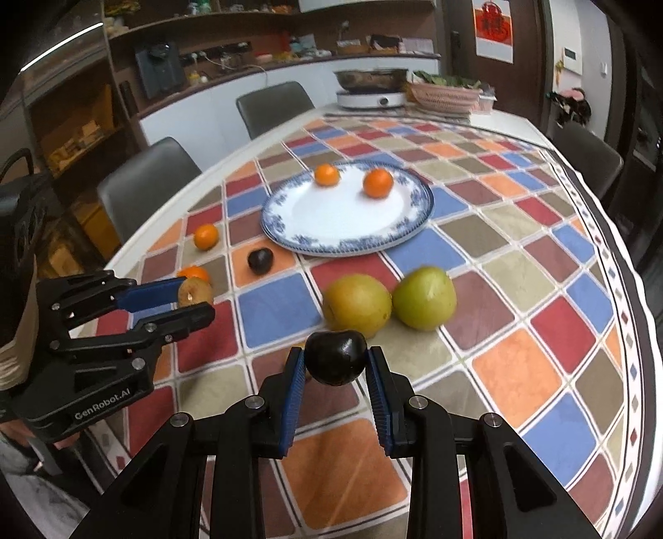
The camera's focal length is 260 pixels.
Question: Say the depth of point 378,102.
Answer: about 25.5 inches

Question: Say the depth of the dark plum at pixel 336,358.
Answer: about 4.3 inches

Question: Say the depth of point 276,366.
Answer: about 7.5 inches

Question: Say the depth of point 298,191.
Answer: about 13.7 inches

